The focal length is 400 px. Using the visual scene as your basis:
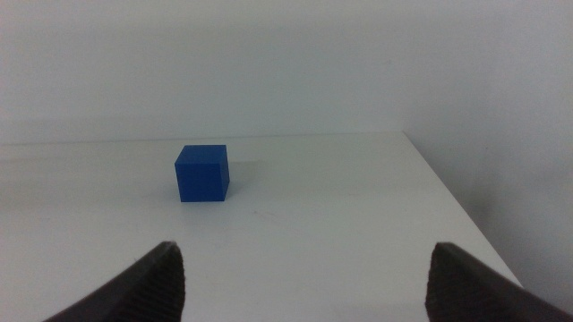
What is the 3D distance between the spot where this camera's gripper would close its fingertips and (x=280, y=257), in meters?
0.265

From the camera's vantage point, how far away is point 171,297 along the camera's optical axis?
4.16 inches

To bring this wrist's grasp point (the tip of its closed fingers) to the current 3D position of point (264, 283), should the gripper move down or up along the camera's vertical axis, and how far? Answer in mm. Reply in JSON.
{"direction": "down", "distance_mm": 71}

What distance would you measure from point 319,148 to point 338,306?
12.49 inches

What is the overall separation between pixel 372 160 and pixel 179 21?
0.336 metres

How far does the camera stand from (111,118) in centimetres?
64.6

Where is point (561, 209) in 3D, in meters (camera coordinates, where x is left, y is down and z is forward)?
(-0.339, 0.056, 0.488)

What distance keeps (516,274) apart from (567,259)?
0.116 meters

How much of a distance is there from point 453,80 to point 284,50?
263 mm

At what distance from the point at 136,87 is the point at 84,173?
0.505ft

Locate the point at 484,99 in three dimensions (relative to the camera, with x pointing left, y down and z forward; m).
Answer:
(-0.319, -0.099, 0.635)

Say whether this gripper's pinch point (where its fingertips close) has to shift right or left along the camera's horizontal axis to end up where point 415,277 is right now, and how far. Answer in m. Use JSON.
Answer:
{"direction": "right", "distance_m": 0.108}

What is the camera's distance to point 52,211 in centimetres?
47.0

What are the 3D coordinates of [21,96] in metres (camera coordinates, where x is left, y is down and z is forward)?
(0.400, -0.104, 0.628)

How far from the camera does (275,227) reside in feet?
1.383

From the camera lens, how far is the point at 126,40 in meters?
0.589

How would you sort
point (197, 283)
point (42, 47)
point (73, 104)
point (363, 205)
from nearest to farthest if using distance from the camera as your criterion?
point (197, 283)
point (363, 205)
point (42, 47)
point (73, 104)

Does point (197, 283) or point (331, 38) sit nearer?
point (197, 283)

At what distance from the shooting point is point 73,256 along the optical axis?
1.284 feet

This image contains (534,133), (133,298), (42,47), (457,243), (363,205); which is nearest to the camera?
(133,298)

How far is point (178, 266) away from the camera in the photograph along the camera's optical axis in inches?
4.39

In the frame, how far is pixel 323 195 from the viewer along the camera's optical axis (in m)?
0.479

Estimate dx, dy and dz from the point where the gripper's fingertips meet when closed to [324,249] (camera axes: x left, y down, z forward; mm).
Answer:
(-35, 50, 267)

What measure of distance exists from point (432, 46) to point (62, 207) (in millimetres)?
544

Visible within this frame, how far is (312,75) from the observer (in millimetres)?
614

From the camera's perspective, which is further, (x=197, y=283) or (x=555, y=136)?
(x=555, y=136)
